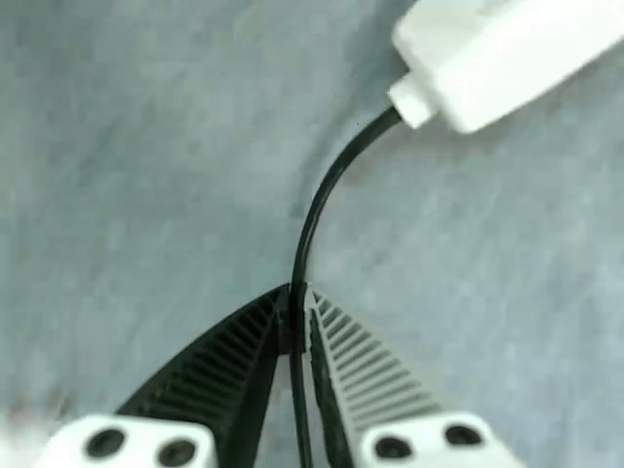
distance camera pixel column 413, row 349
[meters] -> 0.120 meters
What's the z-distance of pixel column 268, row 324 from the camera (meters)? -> 0.112 meters
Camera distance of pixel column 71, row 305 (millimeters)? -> 143 millimeters
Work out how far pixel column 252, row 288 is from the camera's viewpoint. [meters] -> 0.130 meters
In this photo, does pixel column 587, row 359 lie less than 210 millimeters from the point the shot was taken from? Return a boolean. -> true
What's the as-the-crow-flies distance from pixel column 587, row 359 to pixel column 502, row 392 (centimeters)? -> 2.3 centimeters
